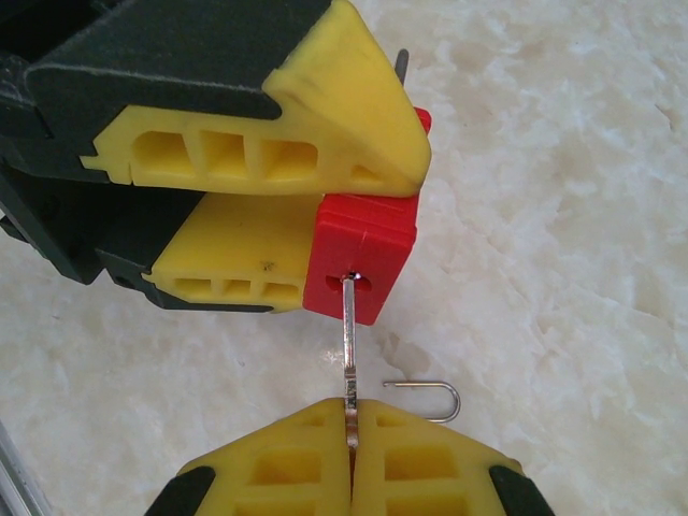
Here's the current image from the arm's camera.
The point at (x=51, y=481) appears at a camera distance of 31.7 centimeters.
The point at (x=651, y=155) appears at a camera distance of 35.6 centimeters.
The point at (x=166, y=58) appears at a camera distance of 6.7 centimeters.
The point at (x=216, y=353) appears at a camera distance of 33.4 centimeters.
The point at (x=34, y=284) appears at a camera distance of 35.4 centimeters.
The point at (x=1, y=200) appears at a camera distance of 9.4 centimeters.
